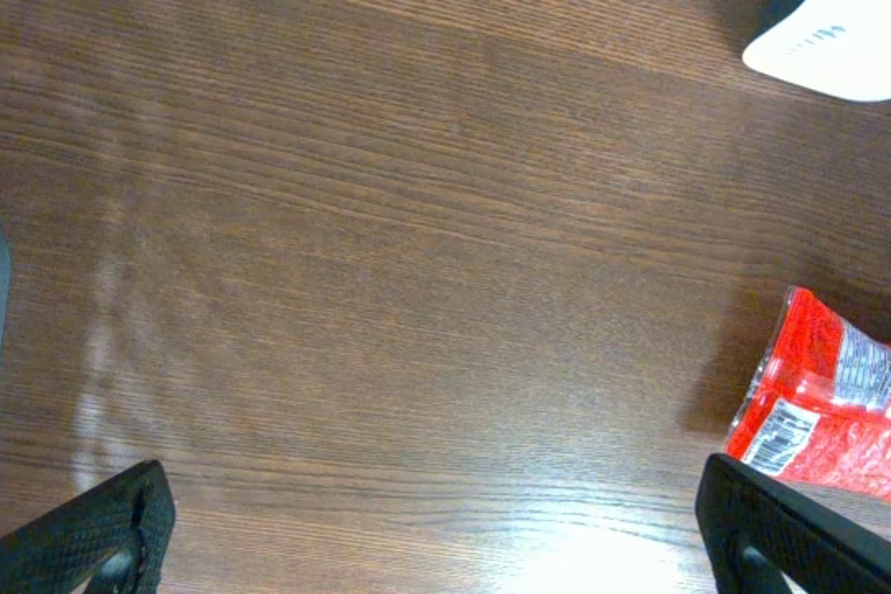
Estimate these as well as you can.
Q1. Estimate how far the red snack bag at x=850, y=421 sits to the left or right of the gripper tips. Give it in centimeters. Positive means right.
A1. 22.3

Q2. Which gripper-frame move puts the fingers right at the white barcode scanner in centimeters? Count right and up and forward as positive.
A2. [19.8, 6.7, 20.3]

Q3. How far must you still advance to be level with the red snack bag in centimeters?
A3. 15.8

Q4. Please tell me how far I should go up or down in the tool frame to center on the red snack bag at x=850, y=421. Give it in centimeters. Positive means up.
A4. -11.4

